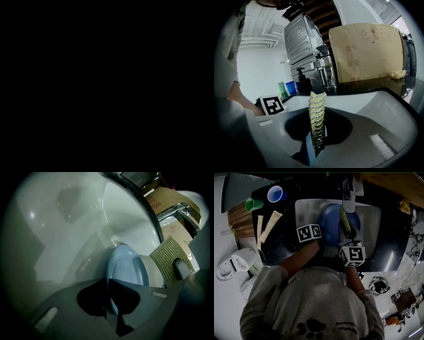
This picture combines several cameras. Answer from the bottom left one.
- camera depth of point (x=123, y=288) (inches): 2.4
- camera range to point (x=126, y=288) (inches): 2.3
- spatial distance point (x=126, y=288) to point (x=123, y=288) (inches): 0.2
